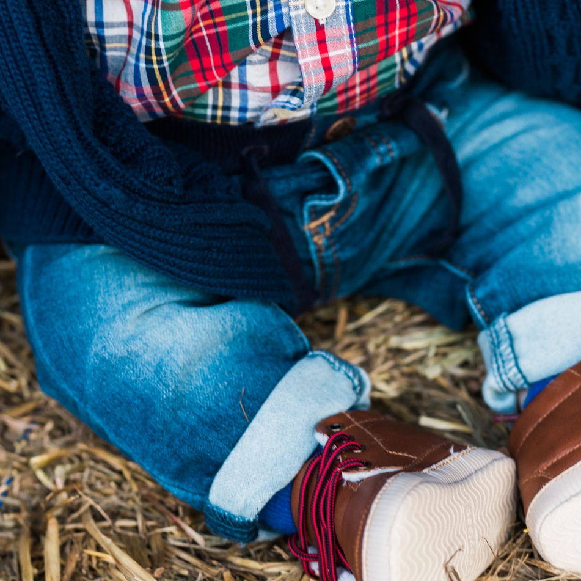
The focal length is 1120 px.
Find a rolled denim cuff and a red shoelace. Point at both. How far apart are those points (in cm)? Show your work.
Rolled denim cuff: at (577, 336), depth ≈ 48.2 cm
Red shoelace: at (323, 509), depth ≈ 43.5 cm
Difference across the image ≈ 12.9 cm
Depth difference = 48.2 − 43.5 = 4.7 cm
Straight-line distance = √(difference across the image² + depth difference²) = √(12.9² + 4.7²) = 13.7 cm
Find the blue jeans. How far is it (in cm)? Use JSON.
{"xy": [360, 239], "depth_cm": 52.1}
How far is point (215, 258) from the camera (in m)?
0.451
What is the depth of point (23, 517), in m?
0.504
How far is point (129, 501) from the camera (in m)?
0.505
